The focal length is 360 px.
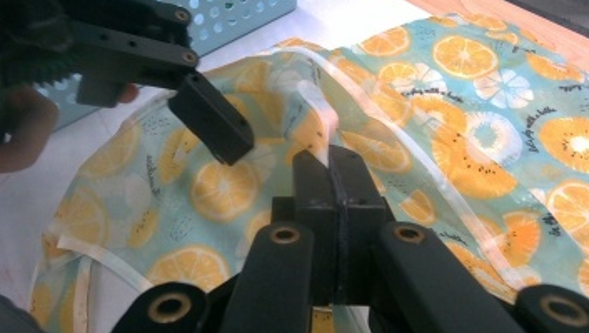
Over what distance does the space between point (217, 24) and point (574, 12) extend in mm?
1484

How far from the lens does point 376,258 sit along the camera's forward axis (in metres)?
0.074

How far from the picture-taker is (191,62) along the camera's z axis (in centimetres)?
15.0

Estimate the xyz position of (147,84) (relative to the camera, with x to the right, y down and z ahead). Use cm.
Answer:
(-6.2, -3.5, 15.1)

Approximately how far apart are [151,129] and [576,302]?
21.8cm

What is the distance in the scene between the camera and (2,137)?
15.4 centimetres

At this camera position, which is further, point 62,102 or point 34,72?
point 62,102

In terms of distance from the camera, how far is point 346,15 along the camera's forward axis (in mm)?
352

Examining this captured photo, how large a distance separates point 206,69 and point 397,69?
0.167m

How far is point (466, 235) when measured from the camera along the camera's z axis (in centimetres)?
20.2

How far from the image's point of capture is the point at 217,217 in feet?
0.768

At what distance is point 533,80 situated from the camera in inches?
10.85

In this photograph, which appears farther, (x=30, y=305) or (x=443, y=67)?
(x=443, y=67)

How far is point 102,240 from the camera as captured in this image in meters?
0.222

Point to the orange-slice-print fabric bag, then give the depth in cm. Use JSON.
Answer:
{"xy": [473, 124], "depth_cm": 25.9}

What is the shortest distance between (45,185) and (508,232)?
0.309m

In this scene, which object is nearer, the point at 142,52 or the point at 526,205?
the point at 142,52

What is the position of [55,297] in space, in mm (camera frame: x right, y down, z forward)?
(-141, 78, 213)
